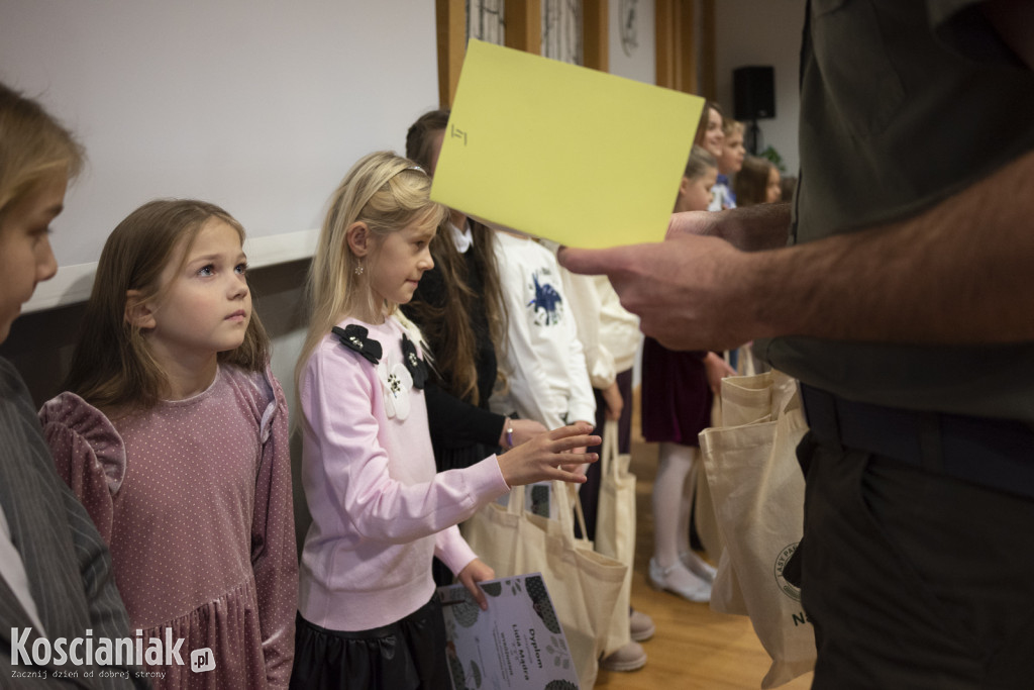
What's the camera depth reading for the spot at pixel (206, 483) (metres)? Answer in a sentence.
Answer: I'd estimate 2.05 m.
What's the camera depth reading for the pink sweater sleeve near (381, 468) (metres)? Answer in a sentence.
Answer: I'd estimate 2.20 m.
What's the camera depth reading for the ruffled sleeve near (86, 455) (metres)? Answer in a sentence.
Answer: I'd estimate 1.89 m.
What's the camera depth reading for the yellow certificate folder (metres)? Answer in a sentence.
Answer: I'd estimate 1.50 m.
